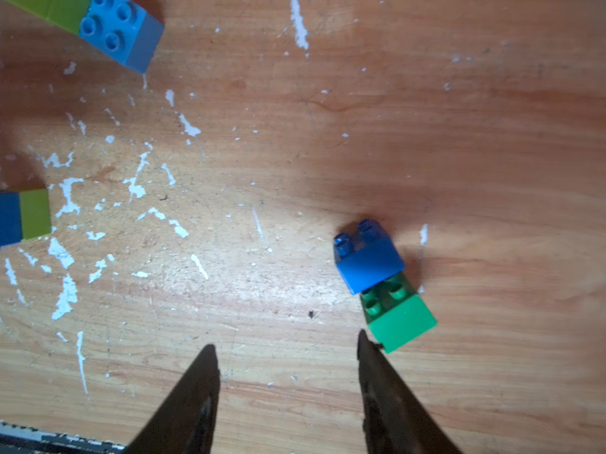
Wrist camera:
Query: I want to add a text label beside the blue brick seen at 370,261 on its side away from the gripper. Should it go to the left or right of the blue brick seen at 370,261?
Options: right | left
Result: right
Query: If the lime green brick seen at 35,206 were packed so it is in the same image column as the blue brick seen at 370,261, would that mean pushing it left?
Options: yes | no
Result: no
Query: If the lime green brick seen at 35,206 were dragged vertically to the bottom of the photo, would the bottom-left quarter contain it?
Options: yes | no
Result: yes
